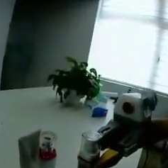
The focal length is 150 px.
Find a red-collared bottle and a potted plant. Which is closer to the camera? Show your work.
Red-collared bottle: pixel (48, 147), depth ≈ 29.8 cm
Potted plant: pixel (76, 82), depth ≈ 107.3 cm
Compare the depths: 29.8 < 107.3
Answer: red-collared bottle
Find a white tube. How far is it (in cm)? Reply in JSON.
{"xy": [29, 163], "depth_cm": 25.3}
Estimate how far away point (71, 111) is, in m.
1.008
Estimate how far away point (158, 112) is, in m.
2.186
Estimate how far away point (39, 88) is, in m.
1.529
